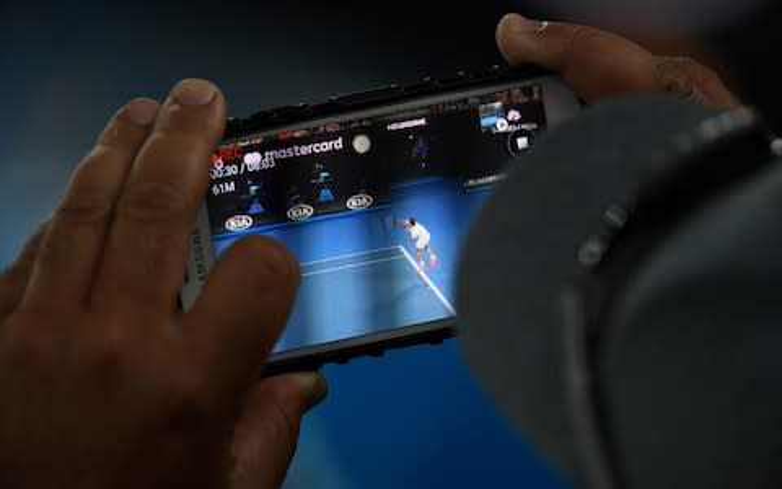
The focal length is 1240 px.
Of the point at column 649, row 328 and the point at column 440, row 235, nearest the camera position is the point at column 649, row 328.
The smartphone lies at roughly 431 mm from the camera.
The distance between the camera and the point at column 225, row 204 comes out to 429 mm.
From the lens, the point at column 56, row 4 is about 555 mm away.
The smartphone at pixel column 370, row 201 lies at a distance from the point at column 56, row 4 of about 210 mm.
